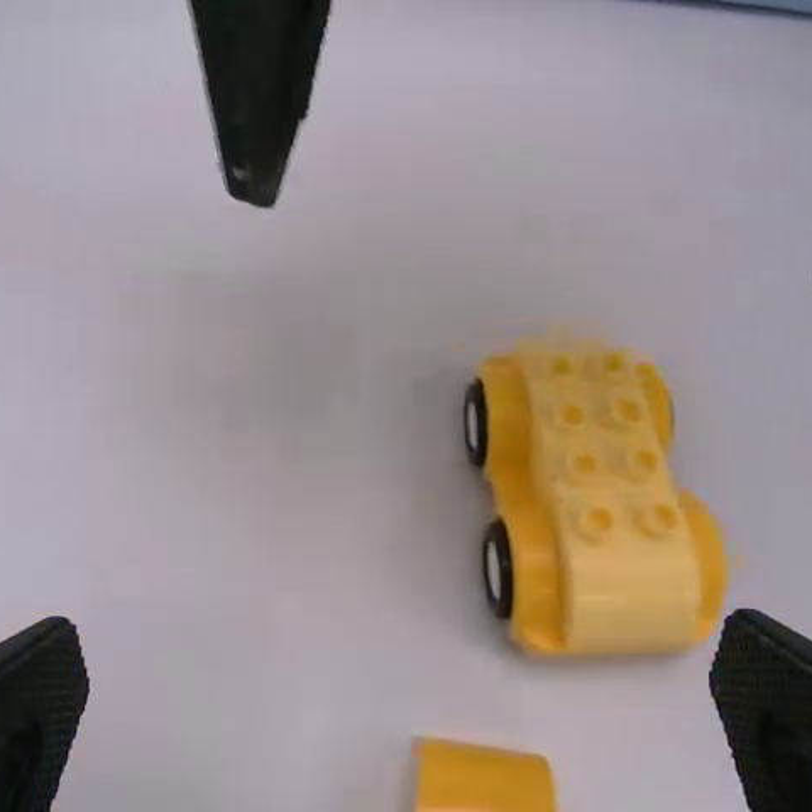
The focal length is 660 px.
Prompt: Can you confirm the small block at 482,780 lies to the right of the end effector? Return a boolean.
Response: True

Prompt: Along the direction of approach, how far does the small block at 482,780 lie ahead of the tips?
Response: About 2.7 centimetres along the axis.

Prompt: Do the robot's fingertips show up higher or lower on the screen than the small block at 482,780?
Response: The robot's fingertips are higher in the picture.

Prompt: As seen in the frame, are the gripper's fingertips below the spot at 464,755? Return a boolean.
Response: False.

